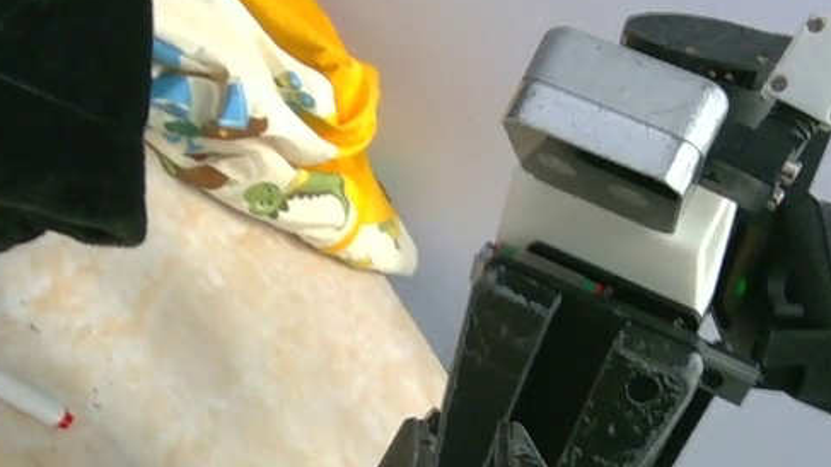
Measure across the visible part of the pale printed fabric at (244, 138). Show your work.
Actual span ≈ 10.9 cm
Endpoints: (197, 187), (311, 70)
Span in pixels = √((311 − 197)² + (187 − 70)²) = 163 px
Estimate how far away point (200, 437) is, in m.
0.375
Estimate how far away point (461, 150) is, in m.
0.675
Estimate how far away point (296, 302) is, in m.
0.506
